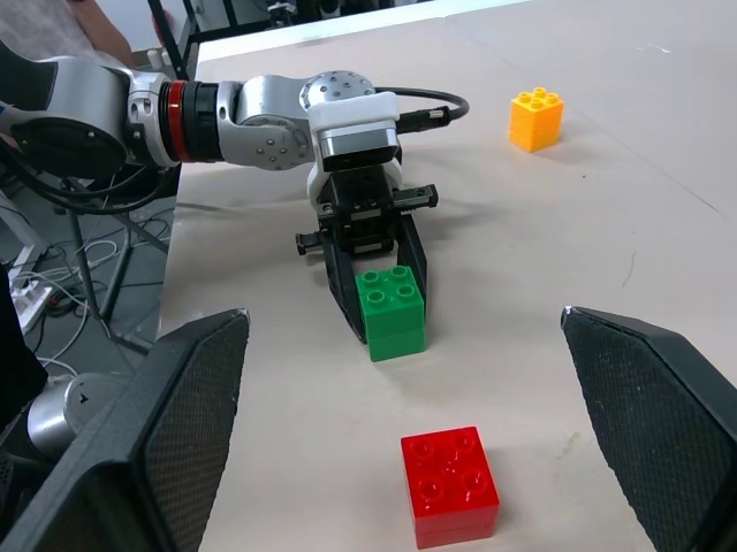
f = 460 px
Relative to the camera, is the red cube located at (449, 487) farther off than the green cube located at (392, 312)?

Nope.

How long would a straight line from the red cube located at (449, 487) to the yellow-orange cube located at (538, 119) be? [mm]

313

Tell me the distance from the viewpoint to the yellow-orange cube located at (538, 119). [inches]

15

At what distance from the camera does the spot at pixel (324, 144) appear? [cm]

25

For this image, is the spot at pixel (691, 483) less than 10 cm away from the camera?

Yep.

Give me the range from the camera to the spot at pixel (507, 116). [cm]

44

